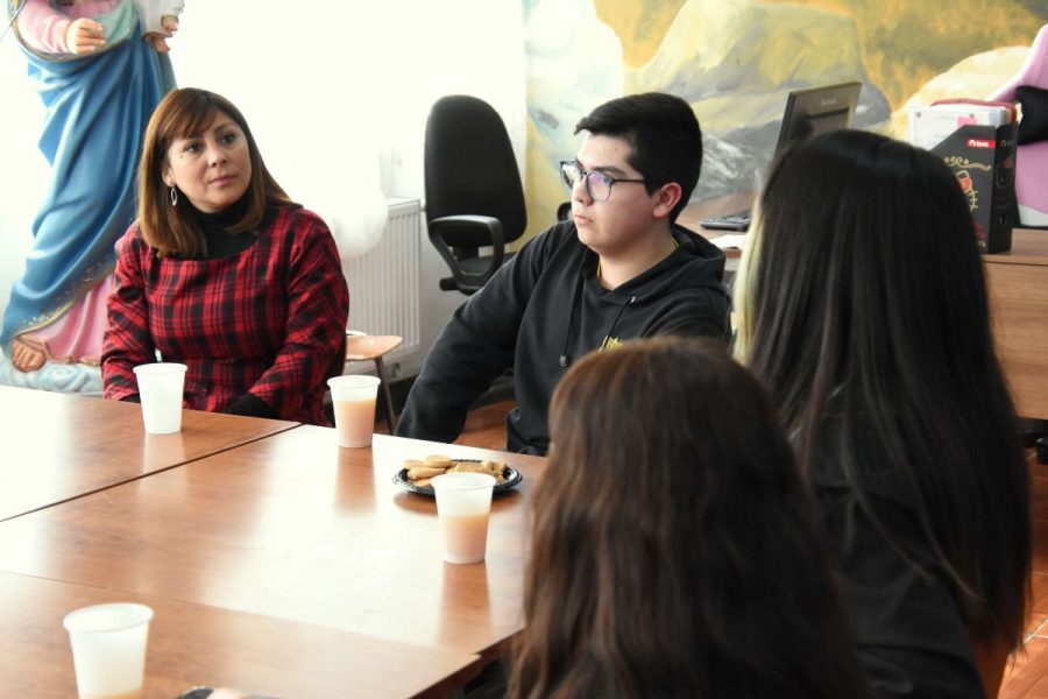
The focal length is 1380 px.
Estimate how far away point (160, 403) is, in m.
2.227
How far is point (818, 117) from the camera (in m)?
3.790
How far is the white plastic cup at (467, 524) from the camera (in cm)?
162.0
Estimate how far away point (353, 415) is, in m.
2.123
